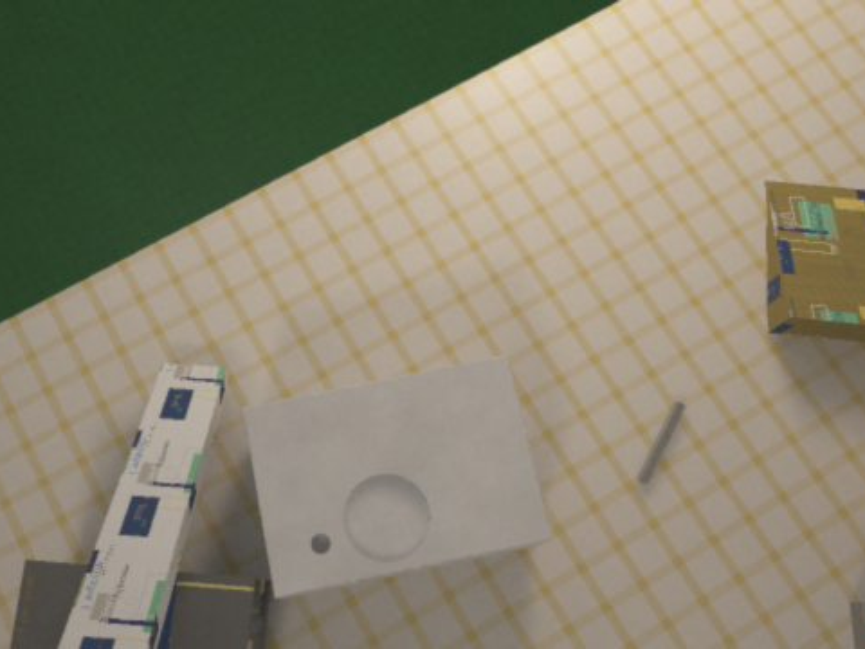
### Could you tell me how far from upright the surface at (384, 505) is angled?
Around 90 deg

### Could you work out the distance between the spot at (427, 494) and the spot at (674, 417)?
Around 7.4 inches

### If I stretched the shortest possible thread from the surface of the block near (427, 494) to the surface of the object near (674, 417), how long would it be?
Around 3.0 inches

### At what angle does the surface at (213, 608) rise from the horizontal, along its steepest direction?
Around 0 deg

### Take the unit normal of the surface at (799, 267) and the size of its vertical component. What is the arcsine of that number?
Around 72 deg

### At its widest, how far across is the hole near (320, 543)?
Around 0.4 inches

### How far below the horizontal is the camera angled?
Around 73 deg

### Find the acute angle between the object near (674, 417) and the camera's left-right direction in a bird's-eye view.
Around 61 deg

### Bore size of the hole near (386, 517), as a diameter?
Around 1.9 inches

